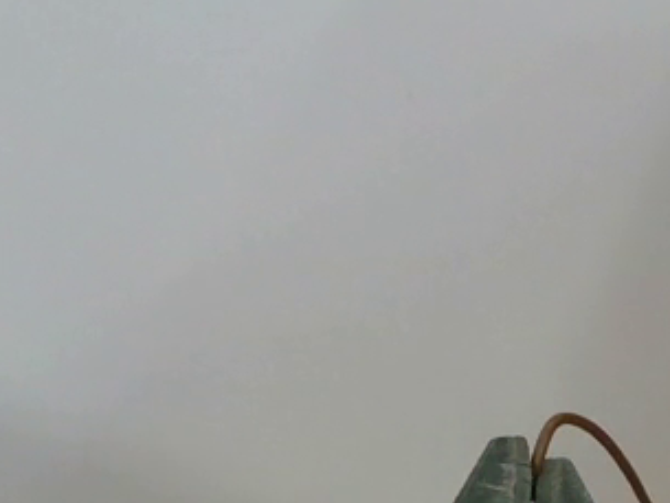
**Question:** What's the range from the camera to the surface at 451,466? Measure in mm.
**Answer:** 580 millimetres

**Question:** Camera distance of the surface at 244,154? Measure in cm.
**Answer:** 49.0 centimetres

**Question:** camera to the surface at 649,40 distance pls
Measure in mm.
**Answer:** 519 millimetres

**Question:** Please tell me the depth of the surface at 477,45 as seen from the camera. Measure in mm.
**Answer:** 498 millimetres

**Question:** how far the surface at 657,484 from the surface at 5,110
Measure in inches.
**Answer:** 17.9 inches

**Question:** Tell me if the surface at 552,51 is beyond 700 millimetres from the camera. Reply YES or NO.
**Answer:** NO

